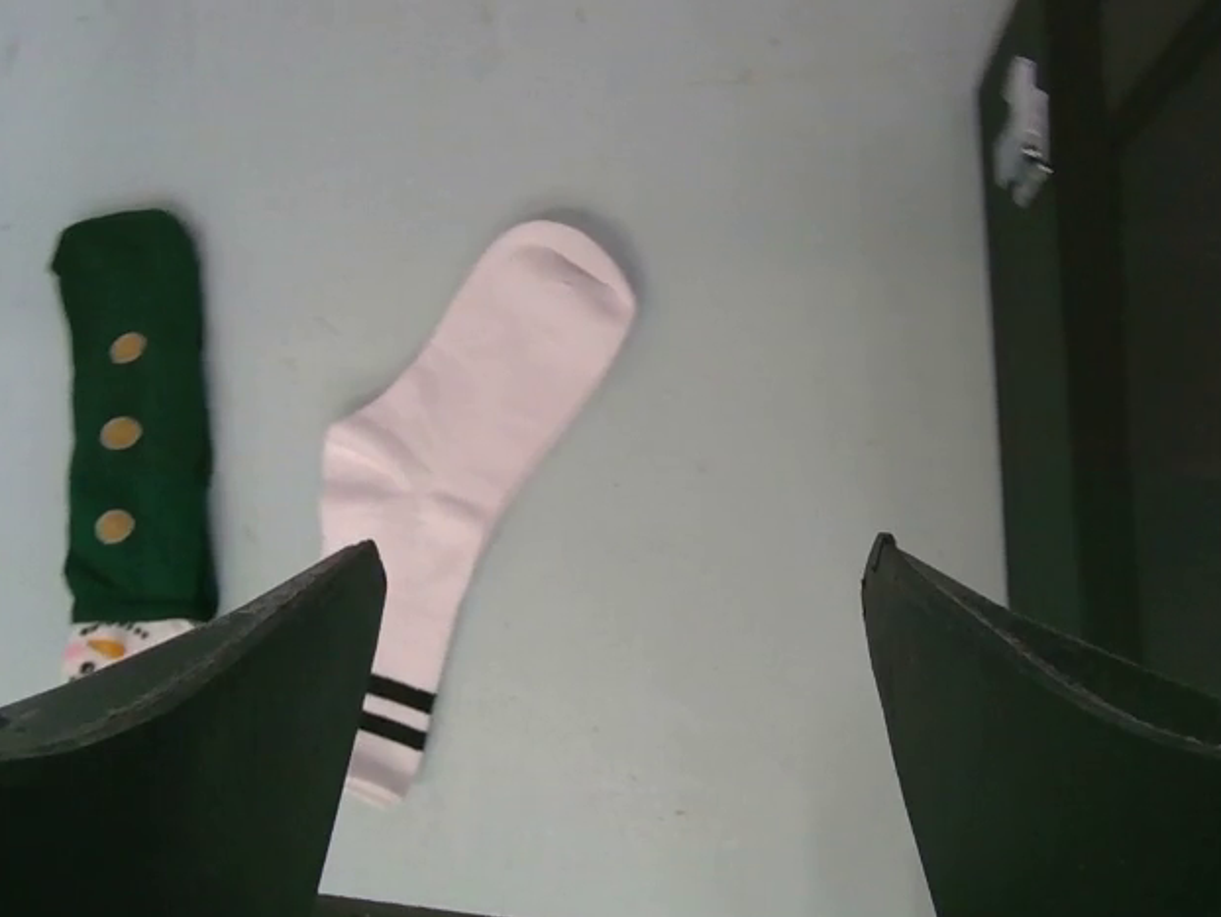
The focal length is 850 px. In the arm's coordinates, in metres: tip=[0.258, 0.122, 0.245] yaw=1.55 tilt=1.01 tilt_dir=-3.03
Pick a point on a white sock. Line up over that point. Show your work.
White sock: at (428, 460)
Spot straight below the gripper: (733, 562)
Offset right in the picture ≈ -0.142 m
Offset up in the picture ≈ 0.047 m
Picture right, in the arm's axes = (cos(yaw), sin(yaw)) = (cos(1.55), sin(1.55)) = (0.021, 1.000)
Picture up, in the arm's axes = (-sin(yaw), cos(yaw)) = (-1.000, 0.021)
Move = offset right × picture right + offset up × picture up = -0.142 × (0.021, 1.000) + 0.047 × (-1.000, 0.021) = (-0.050, -0.141) m
New position = tip + move = (0.258, 0.122) + (-0.050, -0.141) = (0.208, -0.019) m
Distance to move = √((-0.050)² + (-0.141)²) = 0.150 m
Lined up before the move (within 0.02 m)? 0.150 ≥ 0.02, so no
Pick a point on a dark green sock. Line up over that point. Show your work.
Dark green sock: at (128, 266)
Spot straight below the gripper: (733, 562)
Offset right in the picture ≈ -0.309 m
Offset up in the picture ≈ 0.152 m
Picture right, in the arm's axes = (cos(yaw), sin(yaw)) = (cos(1.55), sin(1.55)) = (0.021, 1.000)
Picture up, in the arm's axes = (-sin(yaw), cos(yaw)) = (-1.000, 0.021)
Move = offset right × picture right + offset up × picture up = -0.309 × (0.021, 1.000) + 0.152 × (-1.000, 0.021) = (-0.158, -0.306) m
New position = tip + move = (0.258, 0.122) + (-0.158, -0.306) = (0.100, -0.184) m
Distance to move = √((-0.158)² + (-0.306)²) = 0.344 m
Lined up before the move (within 0.02 m)? 0.344 ≥ 0.02, so no
